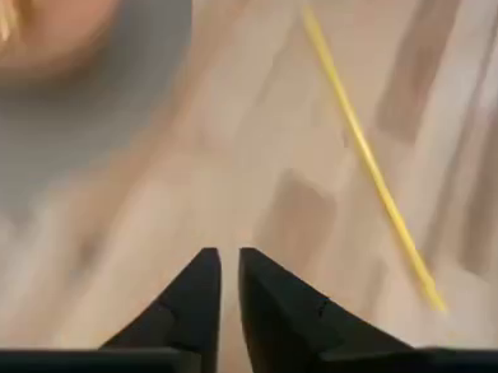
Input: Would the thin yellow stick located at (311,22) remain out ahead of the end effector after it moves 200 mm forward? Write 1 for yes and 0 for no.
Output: 1
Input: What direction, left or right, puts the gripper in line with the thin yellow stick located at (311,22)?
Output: Looks like right.
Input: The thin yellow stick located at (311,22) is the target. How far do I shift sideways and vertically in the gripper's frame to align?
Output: Move 90 mm right and 77 mm up.
